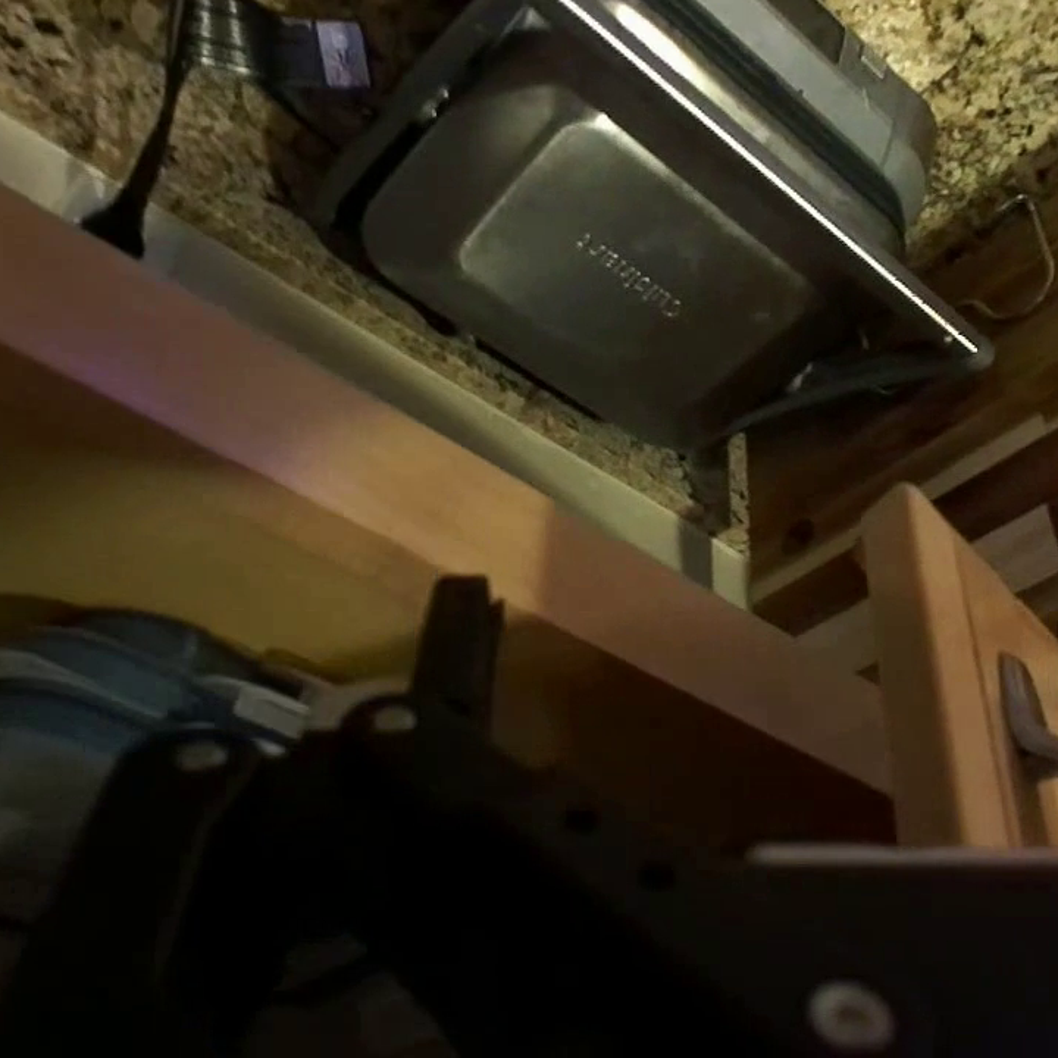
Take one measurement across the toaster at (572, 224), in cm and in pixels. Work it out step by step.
Physical size ≈ 38.3 cm
Edges: (313, 224), (911, 224)
Size in the image = 911 - 313 = 598 px
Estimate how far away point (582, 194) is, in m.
0.600
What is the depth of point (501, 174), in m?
0.599
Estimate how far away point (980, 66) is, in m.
0.688
